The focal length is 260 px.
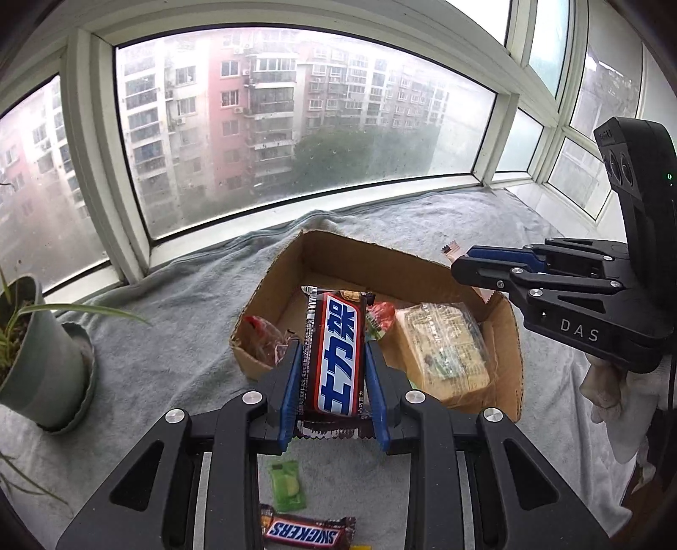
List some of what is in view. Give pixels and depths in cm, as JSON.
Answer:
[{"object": "green packet", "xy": [287, 486], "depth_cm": 15.9}, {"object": "wrapped cake", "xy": [444, 351], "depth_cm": 21.8}, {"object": "grey towel", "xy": [177, 305], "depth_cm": 27.0}, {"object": "cardboard box", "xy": [295, 262], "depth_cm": 29.4}]

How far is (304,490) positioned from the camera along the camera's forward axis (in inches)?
6.30

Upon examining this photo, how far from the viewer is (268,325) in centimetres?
20.9

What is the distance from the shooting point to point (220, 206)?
344 millimetres

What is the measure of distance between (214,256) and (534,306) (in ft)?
1.145

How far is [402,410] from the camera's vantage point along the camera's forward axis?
7.3cm

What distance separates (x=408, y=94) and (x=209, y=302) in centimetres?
47.7

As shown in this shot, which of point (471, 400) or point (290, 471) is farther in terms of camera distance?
point (471, 400)

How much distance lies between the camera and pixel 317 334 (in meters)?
0.109

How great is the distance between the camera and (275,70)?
248mm

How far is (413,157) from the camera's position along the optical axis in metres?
0.499

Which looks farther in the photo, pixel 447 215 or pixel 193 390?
pixel 447 215

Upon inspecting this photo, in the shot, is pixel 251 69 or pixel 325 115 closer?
pixel 251 69

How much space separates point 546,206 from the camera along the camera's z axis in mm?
722

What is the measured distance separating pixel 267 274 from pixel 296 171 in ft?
0.721

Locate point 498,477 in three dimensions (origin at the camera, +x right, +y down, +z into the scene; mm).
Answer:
(40, 47, 40)

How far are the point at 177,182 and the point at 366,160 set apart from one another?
0.324 metres

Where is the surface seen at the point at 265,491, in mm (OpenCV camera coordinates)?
(-55, 169, 154)
